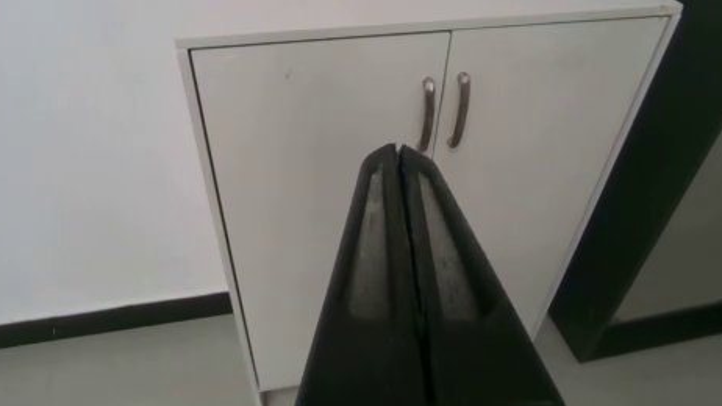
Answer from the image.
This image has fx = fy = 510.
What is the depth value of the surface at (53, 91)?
About 77.2 cm.
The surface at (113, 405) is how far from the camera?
About 106.3 cm.
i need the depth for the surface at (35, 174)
About 86.3 cm.
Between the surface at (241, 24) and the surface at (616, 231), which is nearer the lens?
The surface at (241, 24).
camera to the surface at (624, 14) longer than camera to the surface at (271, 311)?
No.
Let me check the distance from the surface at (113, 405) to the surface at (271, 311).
About 51.2 cm.
